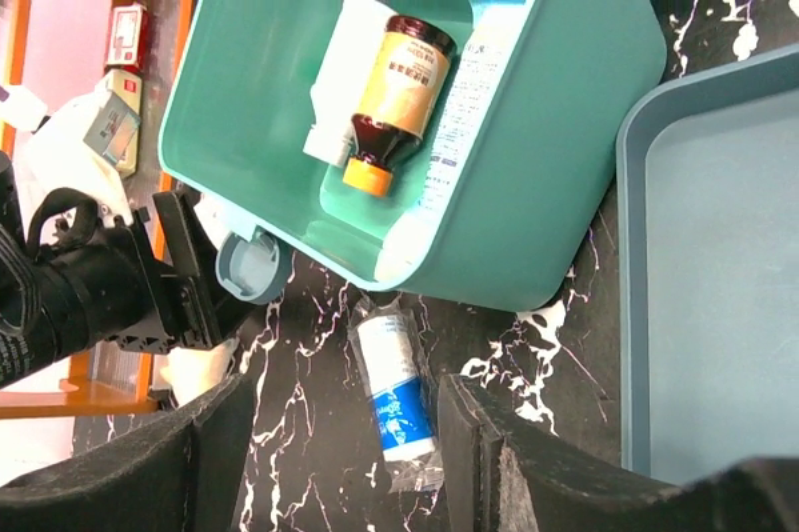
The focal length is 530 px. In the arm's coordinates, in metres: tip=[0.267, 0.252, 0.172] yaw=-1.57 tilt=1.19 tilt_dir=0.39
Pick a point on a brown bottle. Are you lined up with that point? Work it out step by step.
Brown bottle: pixel (415, 56)
Spot straight below the gripper: (564, 392)
Gap right in the image ≈ -0.052 m
Gap up in the image ≈ 0.186 m
Image right, in the arm's axes = (cos(yaw), sin(yaw)) = (cos(-1.57), sin(-1.57)) = (0.001, -1.000)
Image up, in the arm's axes = (-sin(yaw), cos(yaw)) = (1.000, 0.001)
Move = gap right × image right + gap up × image up = -0.052 × (0.001, -1.000) + 0.186 × (1.000, 0.001) = (0.186, 0.052) m
Goal = tip + move = (0.267, 0.252) + (0.186, 0.052) = (0.453, 0.304) m
Length of the move = √(0.186² + 0.052²) = 0.193 m
Lined up (within 0.02 m)? 0.193 ≥ 0.02, so no
